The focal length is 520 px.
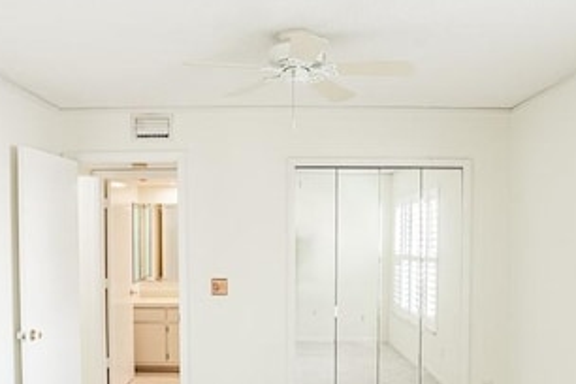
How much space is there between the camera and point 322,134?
3.97 meters

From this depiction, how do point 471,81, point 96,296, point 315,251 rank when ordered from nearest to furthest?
point 471,81
point 315,251
point 96,296

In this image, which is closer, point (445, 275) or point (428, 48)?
point (428, 48)

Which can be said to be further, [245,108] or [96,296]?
[96,296]

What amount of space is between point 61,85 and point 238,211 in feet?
4.81

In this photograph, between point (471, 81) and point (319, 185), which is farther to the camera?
point (319, 185)

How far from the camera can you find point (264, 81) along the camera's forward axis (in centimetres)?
272

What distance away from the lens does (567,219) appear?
10.5 ft

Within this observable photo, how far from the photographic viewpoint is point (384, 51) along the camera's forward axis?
2765 millimetres

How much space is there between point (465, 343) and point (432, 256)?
2.28ft

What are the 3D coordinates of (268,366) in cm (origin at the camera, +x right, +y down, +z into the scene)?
(-15, 134, 384)

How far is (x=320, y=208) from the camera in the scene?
3959mm

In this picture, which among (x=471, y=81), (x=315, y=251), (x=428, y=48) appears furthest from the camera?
(x=315, y=251)

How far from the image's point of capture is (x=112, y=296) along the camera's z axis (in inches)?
193

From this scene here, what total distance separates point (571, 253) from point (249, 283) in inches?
84.5

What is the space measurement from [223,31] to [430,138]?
207 cm

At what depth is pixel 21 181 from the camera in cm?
317

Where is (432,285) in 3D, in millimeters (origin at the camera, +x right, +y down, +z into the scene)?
(1094, 725, 3947)

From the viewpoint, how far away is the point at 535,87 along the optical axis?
3460 millimetres

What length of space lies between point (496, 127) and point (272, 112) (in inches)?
66.1

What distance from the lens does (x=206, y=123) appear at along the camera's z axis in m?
3.97

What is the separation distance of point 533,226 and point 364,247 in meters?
1.17

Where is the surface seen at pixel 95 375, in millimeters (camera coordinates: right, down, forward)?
(-1837, 1756, 4745)
